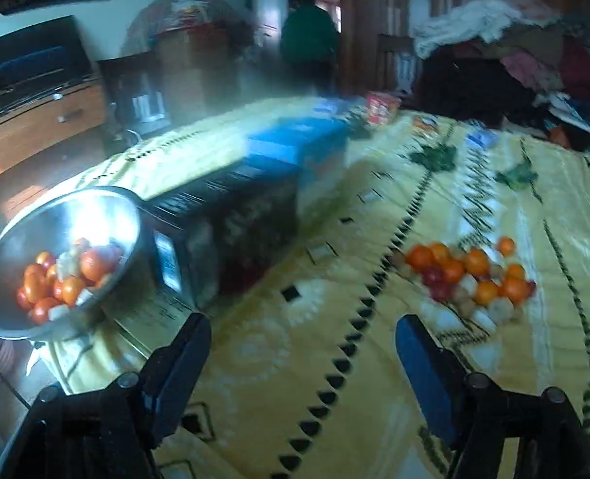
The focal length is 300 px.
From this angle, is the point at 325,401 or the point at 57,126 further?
the point at 57,126

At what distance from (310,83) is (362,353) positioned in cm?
266.6

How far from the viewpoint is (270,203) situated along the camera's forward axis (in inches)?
12.96

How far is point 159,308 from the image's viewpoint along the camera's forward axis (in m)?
0.28

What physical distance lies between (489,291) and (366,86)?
2023 mm

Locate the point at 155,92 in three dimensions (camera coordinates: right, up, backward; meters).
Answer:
(-0.918, 0.974, -1.640)

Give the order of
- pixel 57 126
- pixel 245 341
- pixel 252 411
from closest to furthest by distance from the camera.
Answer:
pixel 252 411
pixel 245 341
pixel 57 126

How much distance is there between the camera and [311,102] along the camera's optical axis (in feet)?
4.22

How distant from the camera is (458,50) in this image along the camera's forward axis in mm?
1168

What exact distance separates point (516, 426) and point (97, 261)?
36.4 cm

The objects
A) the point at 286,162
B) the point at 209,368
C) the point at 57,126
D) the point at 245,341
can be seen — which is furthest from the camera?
the point at 57,126

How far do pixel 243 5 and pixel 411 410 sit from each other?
2.93m

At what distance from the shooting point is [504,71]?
1046 mm

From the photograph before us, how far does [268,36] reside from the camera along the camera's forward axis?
7.072 ft

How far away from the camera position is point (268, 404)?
0.23m

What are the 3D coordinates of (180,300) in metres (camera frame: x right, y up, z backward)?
(-0.114, -0.060, -0.277)

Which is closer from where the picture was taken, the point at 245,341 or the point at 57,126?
the point at 245,341

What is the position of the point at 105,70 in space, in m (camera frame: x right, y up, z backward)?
(-1.133, 1.016, -1.305)

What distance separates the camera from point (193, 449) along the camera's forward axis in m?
0.19

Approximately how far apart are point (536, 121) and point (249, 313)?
63.83 inches

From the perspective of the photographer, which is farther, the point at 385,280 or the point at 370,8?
the point at 370,8

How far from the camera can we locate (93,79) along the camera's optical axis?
1184 mm

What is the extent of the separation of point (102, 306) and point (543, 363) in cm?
48.9
